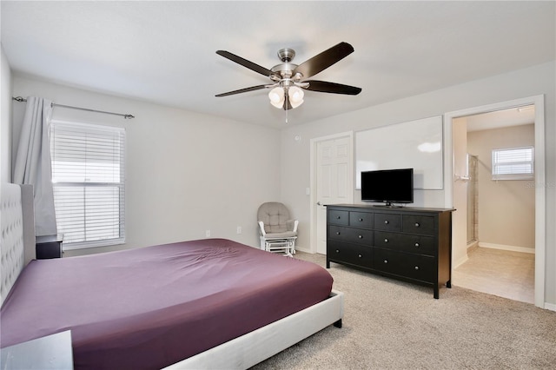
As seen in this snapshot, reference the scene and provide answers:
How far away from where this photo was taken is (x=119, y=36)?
222 centimetres

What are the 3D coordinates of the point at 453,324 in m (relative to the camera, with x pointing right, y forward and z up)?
(1.56, 2.38, -1.24)

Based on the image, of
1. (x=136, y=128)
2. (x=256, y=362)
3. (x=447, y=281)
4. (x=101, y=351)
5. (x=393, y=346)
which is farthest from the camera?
(x=136, y=128)

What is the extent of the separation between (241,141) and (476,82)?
356cm

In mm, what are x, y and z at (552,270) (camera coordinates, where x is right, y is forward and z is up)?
(2740, 2682, -855)

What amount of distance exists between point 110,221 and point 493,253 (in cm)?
655

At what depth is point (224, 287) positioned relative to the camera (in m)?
1.71

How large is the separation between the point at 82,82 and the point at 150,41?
1.55 metres

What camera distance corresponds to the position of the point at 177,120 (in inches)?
167

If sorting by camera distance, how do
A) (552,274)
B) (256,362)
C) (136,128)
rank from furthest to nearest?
(136,128)
(552,274)
(256,362)

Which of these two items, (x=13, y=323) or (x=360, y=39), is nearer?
(x=13, y=323)

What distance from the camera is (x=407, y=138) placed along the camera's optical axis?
3.76m

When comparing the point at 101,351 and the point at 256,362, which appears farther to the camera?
the point at 256,362

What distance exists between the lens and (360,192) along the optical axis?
164 inches

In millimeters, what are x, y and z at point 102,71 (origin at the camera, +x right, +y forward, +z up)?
(-1882, 2885, 1219)

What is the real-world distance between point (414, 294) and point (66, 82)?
4.78 metres

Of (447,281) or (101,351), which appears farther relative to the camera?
(447,281)

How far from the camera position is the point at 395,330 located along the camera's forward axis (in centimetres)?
228

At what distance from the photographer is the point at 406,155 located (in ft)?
12.4

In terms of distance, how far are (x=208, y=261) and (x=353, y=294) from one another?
1.75m

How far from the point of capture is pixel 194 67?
2.79 m

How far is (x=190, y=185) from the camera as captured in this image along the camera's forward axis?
437 cm

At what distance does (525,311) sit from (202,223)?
4.17m
